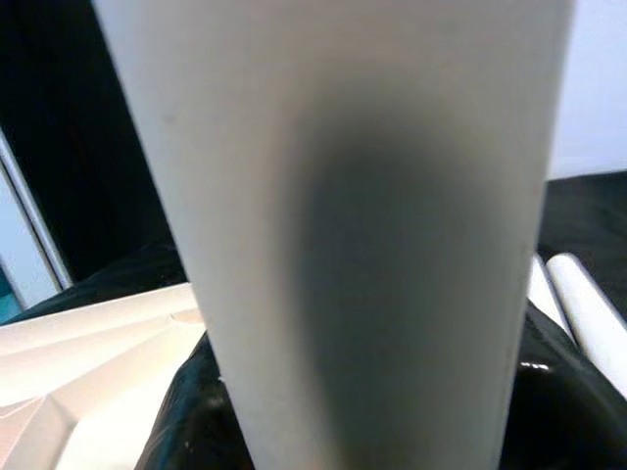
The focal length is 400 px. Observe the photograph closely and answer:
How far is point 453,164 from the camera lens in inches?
1.67

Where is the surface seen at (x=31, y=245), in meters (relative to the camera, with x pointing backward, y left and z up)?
(-0.839, 0.601, -0.032)

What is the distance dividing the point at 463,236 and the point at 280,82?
27mm

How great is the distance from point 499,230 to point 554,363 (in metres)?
0.03

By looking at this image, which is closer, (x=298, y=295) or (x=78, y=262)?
(x=298, y=295)

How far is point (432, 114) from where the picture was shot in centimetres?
4.0

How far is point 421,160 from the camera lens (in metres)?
0.04

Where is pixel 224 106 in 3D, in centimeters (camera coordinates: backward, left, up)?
(-3.9, 0.9, 1.2)

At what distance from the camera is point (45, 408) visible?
9.13 inches

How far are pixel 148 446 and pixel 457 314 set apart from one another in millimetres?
47

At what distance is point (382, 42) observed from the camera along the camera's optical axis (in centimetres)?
3.6

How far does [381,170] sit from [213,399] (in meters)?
0.04

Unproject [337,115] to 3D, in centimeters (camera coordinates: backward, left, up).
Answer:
(-3.9, -0.2, 1.1)

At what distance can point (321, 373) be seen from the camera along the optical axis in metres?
0.05

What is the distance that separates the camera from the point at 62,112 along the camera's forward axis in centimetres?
78.9

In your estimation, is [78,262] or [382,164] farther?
[78,262]

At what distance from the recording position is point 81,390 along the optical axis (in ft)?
0.81

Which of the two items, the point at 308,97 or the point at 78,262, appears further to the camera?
the point at 78,262

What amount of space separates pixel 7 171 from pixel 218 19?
3.330ft

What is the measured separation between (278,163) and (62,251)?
1.00m

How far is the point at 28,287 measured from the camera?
2.782 feet
